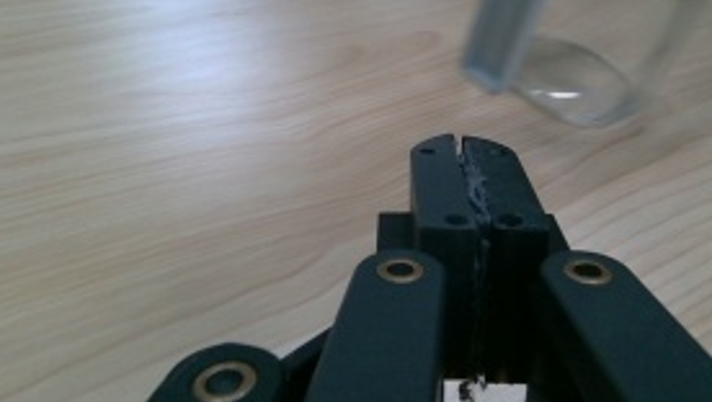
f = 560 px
[request] Not the pixel distance, the real one: how far is the jar at (610, 9) from pixel (225, 225)?
A) 54.0 centimetres B) 37.2 centimetres C) 25.7 centimetres D) 78.2 centimetres
[reply] C
[request] Verify: pixel (32, 274) has smaller depth from the camera than the jar at (610, 9).
A) Yes B) No
[reply] A
[request] Report the depth difference of pixel (504, 132) with respect to pixel (225, 225).
A) 4.4 centimetres B) 7.4 centimetres
[reply] A
[request] Looking at this photo, what's the depth of pixel (473, 292)?
A) 2.9 centimetres B) 8.1 centimetres C) 4.8 centimetres
[reply] B
[request] How much distance separates the camera from pixel (130, 349)?
A) 14.9 centimetres B) 8.0 centimetres C) 52.0 centimetres D) 27.8 centimetres
[reply] A
